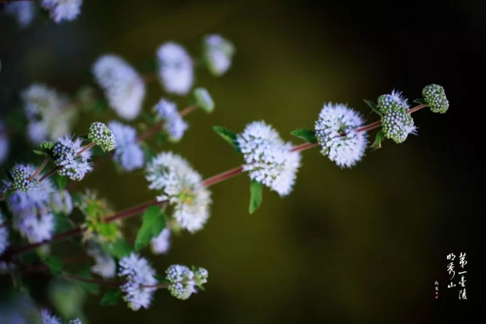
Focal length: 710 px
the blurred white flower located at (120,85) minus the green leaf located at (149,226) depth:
2.0 inches.
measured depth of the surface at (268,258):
14.5 inches.
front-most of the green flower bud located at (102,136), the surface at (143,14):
The green flower bud located at (102,136).
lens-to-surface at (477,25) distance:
12.3 inches.
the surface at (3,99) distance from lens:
11.6 inches.
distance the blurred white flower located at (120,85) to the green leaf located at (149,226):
3.0 inches.
